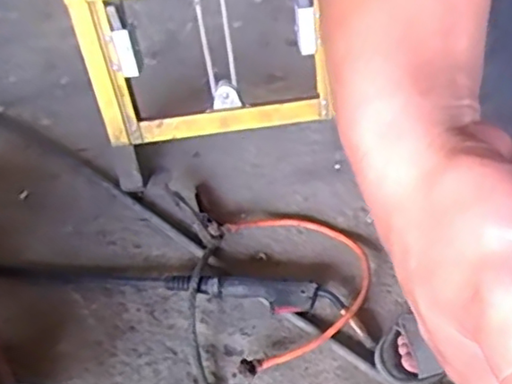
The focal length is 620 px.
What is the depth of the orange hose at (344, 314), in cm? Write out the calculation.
Edges: (254, 218), (254, 375)
Real size: about 25.2 cm
Size in the image = 375 - 218 = 157 px
Distance from the camera = focal length * real size / size in the image = 620 * 25.2 / 157 = 99.5 cm
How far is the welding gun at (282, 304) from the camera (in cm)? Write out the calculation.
Edges: (163, 276), (371, 337)
Real size: about 34.5 cm
Size in the image = sqrt((371 - 163)^2 + (337 - 276)^2) = 217 px
Distance from the camera = focal length * real size / size in the image = 620 * 34.5 / 217 = 98.6 cm
